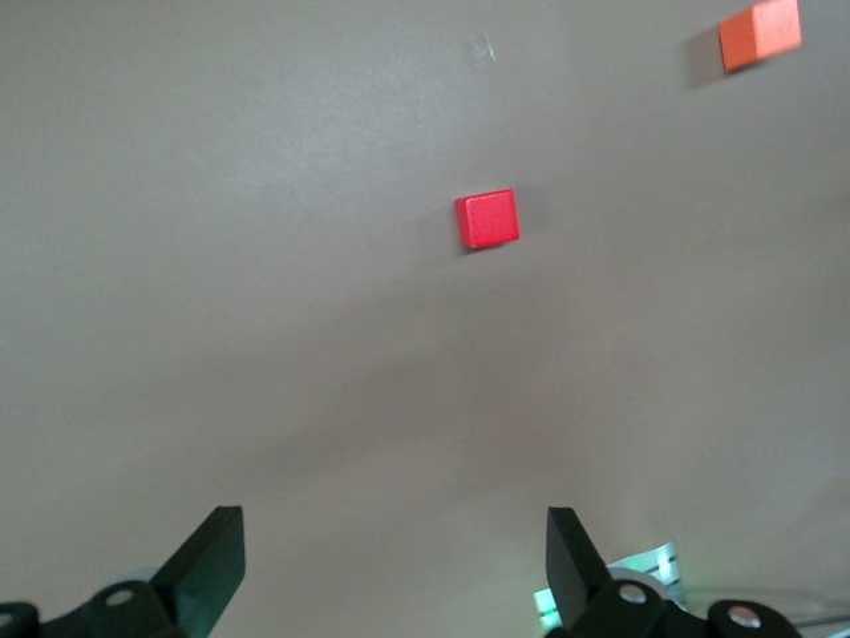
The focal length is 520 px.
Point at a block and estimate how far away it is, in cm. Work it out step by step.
Pixel: (488, 219)
Opposite edges: (458, 224), (517, 215)
Apparent size = √((517 − 458)² + (224 − 215)²) = 60 px
Actual size ≈ 5.9 cm
Distance from the camera = focal length × actual size ÷ apparent size = 520 × 5.9 ÷ 60 = 51.1 cm
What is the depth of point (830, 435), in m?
0.695
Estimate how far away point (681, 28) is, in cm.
53.9
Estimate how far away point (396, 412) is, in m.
0.582
